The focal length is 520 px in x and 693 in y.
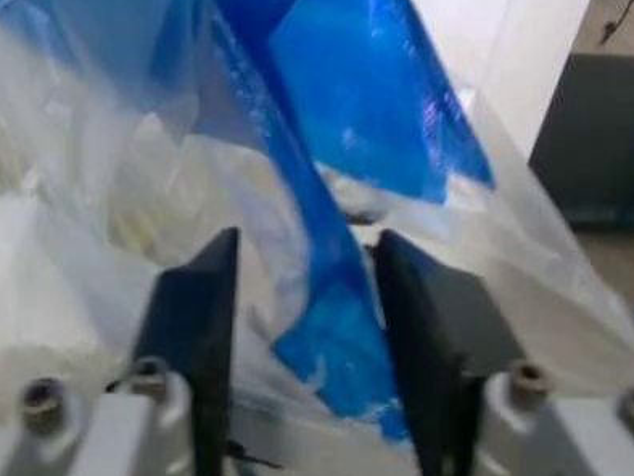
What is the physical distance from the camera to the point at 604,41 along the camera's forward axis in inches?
59.25

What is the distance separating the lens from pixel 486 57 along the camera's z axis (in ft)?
1.465

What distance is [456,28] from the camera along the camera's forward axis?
40.5 centimetres

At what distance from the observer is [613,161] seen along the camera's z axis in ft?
3.153

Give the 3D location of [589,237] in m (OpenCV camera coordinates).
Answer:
(0.457, 0.000, 0.926)

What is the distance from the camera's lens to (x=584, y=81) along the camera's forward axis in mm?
1141

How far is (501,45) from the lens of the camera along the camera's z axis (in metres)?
0.449

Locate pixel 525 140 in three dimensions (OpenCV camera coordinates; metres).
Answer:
(0.208, -0.073, 0.550)

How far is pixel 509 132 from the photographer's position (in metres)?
0.527

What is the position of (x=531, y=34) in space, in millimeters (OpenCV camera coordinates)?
(182, -130, 469)

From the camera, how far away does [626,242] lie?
3.056ft

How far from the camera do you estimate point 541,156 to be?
3.111 ft
